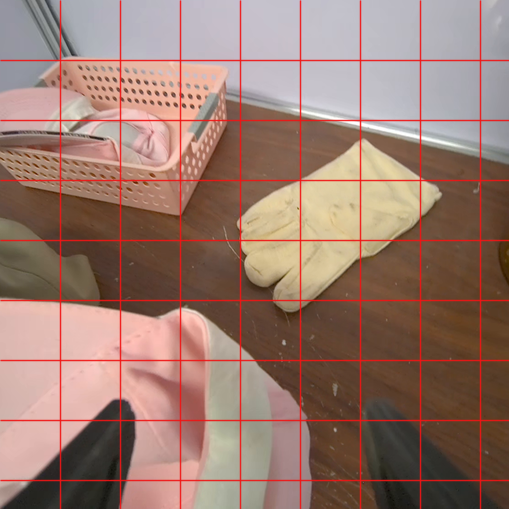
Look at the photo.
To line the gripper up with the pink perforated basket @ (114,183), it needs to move 0.152 m to the left.
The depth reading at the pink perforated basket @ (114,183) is 0.381 m.
